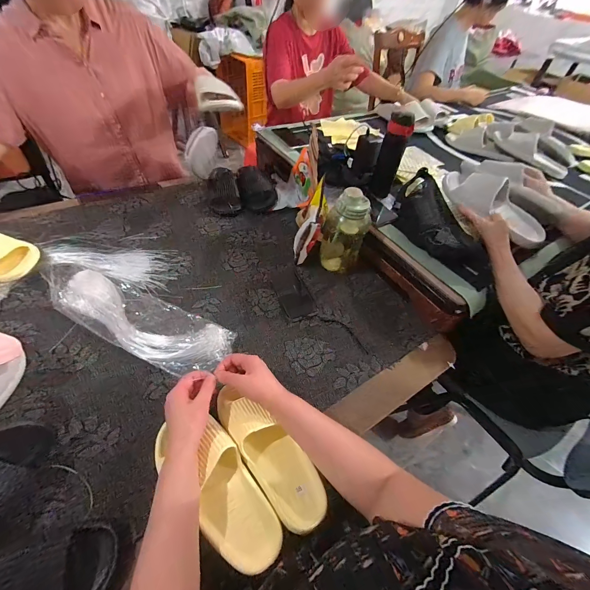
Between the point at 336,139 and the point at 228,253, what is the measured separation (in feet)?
2.171

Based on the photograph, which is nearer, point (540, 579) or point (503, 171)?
point (540, 579)

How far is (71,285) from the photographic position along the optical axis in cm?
63.9

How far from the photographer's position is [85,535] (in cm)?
37.1

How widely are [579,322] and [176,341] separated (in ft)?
2.424

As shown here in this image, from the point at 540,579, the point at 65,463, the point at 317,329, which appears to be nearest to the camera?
the point at 540,579

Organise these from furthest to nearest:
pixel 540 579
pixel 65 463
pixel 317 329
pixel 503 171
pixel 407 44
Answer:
pixel 407 44 → pixel 503 171 → pixel 317 329 → pixel 65 463 → pixel 540 579

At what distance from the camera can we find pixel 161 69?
902 mm

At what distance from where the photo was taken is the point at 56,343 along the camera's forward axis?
57.0cm

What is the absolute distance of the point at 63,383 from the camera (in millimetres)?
523

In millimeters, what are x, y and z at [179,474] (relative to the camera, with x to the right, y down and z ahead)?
(-151, 236, 377)

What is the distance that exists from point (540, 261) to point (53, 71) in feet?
4.456

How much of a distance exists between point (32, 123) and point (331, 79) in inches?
35.78

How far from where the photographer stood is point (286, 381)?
1.877ft

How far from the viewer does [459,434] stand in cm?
116.5

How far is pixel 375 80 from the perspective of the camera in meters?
1.271

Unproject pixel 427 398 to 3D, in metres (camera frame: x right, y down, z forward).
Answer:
(0.488, 0.383, 1.057)

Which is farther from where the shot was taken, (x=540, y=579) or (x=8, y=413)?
(x=8, y=413)

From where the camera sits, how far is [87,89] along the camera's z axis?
80.2cm

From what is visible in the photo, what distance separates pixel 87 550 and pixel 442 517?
1.426ft

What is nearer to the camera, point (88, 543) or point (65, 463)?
point (88, 543)

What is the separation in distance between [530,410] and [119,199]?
128.2 cm

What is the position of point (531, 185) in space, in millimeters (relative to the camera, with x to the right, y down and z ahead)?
(609, -282, 738)
